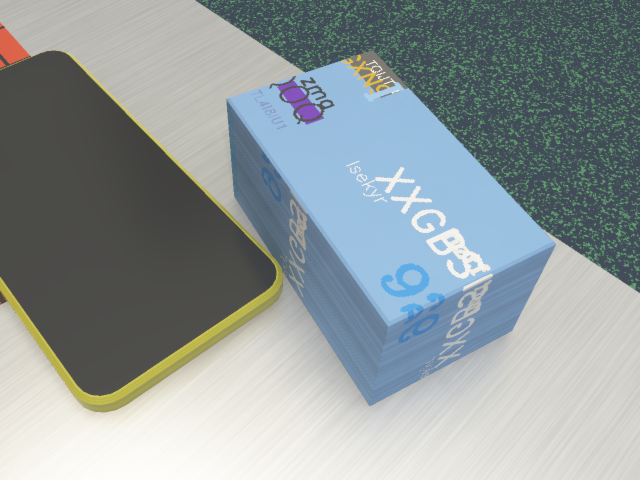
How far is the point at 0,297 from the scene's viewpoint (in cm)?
22.2

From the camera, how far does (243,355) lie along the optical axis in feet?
0.704

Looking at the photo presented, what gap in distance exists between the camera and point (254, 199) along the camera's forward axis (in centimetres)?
23.0

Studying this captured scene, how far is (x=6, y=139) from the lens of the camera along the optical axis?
253 mm

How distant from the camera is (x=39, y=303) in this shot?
21.2cm

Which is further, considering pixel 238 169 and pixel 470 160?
pixel 238 169

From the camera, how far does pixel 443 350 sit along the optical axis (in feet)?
0.665

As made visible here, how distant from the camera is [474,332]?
0.673ft

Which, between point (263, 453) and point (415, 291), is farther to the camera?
point (263, 453)

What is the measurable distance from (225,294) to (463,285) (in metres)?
0.077

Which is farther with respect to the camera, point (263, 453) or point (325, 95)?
point (325, 95)

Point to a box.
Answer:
[381, 221]

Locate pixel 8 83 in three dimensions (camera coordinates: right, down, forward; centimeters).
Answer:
(-12.0, -6.0, 27.1)

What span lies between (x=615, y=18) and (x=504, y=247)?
1501 millimetres

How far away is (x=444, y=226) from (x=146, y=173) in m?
0.112

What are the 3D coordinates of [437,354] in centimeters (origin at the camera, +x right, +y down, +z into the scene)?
(3.4, 3.3, 20.3)

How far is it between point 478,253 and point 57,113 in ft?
0.549

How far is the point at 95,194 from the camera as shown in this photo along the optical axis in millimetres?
239
